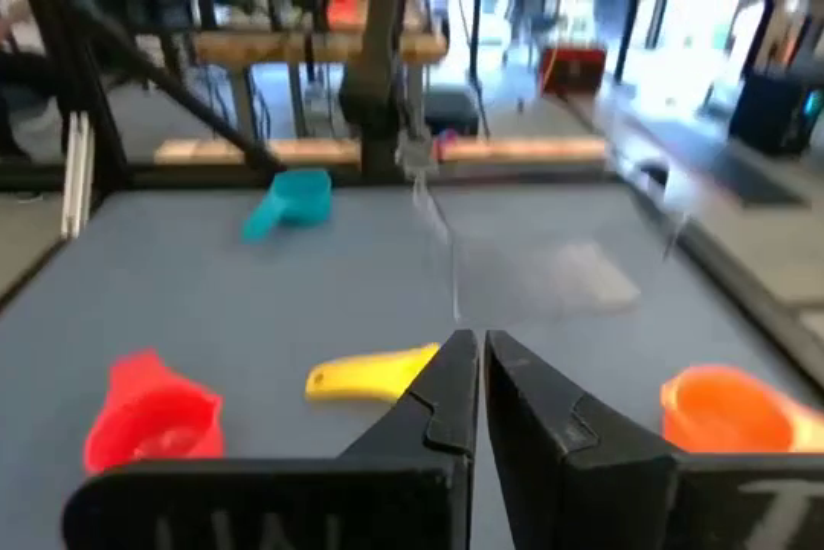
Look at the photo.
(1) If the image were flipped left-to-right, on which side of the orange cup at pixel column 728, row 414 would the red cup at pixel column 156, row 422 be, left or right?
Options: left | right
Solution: right
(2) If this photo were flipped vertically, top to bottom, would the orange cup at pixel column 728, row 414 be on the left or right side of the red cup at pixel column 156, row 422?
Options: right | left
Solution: right
